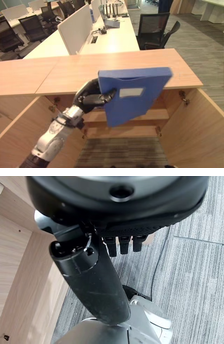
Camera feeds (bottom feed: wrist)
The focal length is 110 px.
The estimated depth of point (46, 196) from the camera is 4.3 centimeters.
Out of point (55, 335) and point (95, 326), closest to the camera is point (95, 326).
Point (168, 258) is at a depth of 57.2 centimeters.
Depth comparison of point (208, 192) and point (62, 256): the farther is point (208, 192).
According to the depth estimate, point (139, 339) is 13.0 centimeters from the camera.
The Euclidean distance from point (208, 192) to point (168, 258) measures 45.9 centimeters.
